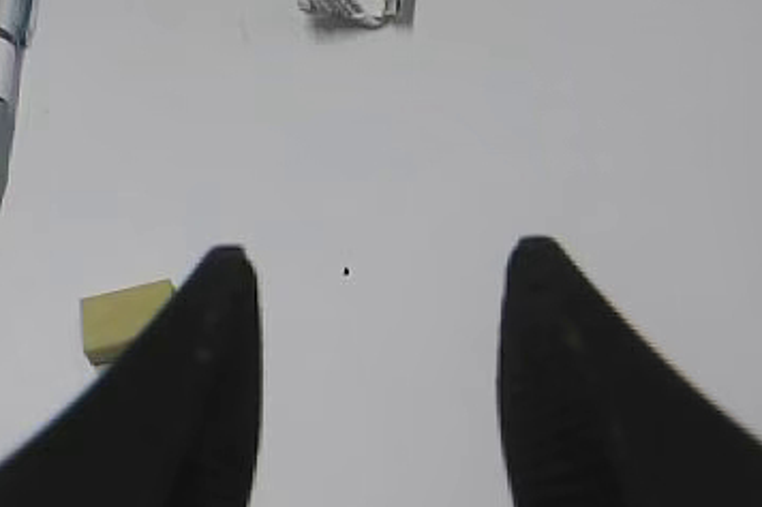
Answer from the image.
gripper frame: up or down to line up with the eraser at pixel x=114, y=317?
down
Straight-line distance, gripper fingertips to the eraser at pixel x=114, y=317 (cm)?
25.8
